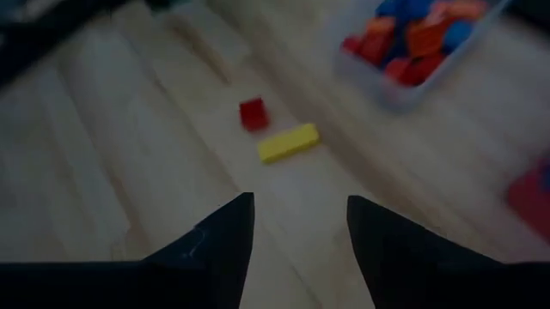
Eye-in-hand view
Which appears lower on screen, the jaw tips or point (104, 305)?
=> point (104, 305)
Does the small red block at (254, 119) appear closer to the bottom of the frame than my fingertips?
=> no
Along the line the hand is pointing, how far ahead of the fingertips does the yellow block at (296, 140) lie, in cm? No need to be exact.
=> roughly 22 centimeters
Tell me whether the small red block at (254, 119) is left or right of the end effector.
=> left
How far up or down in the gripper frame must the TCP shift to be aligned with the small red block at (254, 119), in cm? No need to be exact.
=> down 2 centimeters
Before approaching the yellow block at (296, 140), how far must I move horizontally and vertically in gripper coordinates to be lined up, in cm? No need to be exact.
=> right 1 centimeter / down 4 centimeters
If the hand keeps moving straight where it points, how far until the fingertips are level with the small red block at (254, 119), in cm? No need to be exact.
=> roughly 24 centimeters
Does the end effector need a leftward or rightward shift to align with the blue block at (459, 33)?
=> right
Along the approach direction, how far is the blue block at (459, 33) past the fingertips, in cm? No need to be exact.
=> roughly 24 centimeters
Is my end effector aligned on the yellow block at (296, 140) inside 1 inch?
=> no
